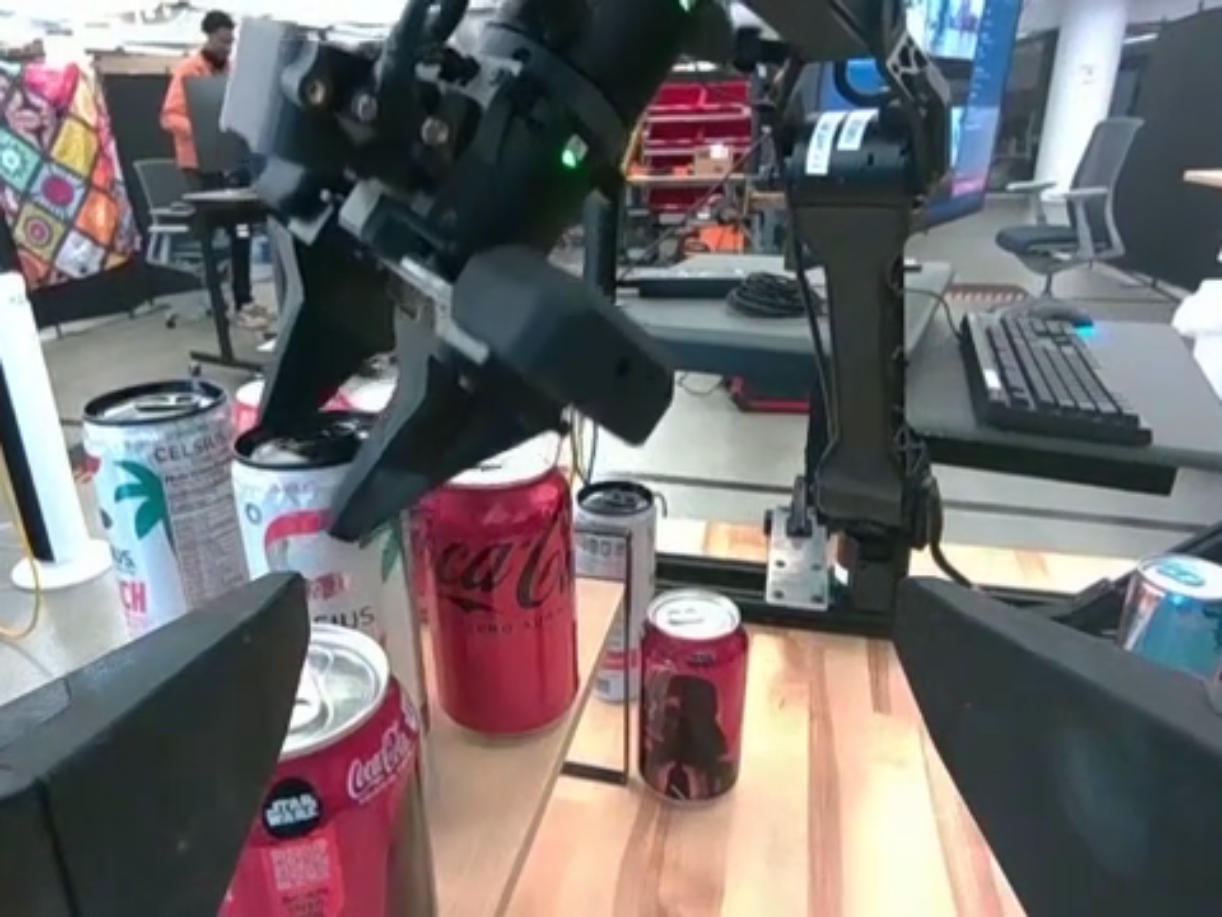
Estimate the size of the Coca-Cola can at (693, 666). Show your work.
True size ≈ 13.0 cm
Edge pixels: (689, 801), (696, 592)
Size in the image = sqrt((696 - 689)^2 + (801 - 592)^2) = 209 px
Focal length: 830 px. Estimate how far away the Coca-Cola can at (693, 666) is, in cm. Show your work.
Depth = focal length * true size / size in the image = 830 * 13.0 / 209 = 51.6 cm
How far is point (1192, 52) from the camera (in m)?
4.018
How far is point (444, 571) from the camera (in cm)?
33.6
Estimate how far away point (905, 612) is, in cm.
10.6
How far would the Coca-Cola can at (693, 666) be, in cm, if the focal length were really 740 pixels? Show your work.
Depth = focal length * true size / size in the image = 740 * 13.0 / 209 = 46.0 cm
